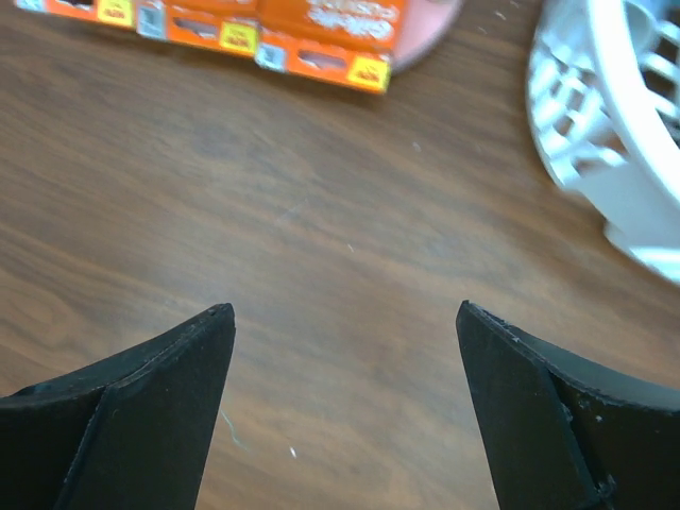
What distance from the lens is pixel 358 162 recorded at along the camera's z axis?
34.2 cm

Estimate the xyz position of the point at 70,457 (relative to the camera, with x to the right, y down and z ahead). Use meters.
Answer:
(-0.042, 0.030, 0.062)

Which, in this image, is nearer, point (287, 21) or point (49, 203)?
point (287, 21)

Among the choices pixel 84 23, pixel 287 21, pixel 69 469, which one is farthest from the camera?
pixel 84 23

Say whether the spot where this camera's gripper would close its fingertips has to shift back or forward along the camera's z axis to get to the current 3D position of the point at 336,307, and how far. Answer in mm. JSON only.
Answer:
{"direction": "forward", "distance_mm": 193}

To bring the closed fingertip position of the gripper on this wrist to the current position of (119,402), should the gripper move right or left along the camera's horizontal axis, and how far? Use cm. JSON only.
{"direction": "left", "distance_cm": 4.0}

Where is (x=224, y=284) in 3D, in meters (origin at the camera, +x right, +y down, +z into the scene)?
(-0.104, 0.019, 0.349)

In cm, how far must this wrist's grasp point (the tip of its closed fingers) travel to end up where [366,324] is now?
19.5

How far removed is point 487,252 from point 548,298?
6.0cm

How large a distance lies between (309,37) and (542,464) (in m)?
0.300

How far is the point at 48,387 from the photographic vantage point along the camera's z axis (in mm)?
75

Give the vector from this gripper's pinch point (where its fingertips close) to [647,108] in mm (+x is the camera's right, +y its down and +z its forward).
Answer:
(126, -82, 23)

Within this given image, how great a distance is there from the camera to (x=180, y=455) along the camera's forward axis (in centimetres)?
10.1

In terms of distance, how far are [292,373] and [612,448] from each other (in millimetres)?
302

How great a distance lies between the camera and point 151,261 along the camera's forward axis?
1.162 feet

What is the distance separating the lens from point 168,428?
9.5 cm

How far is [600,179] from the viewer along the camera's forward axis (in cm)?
24.8

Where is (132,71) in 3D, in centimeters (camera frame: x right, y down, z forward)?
(-18.7, -16.4, 35.7)

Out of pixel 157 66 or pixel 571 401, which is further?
pixel 157 66

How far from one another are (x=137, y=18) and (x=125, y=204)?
14.5 centimetres

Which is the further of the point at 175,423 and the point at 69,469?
the point at 175,423

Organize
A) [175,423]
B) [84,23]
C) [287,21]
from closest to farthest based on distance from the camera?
[175,423] < [287,21] < [84,23]

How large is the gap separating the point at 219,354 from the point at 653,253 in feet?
0.952

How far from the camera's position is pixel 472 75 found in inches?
13.21

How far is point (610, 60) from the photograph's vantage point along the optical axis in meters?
0.175

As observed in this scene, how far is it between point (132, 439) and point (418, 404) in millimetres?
287

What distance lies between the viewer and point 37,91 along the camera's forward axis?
1.190ft
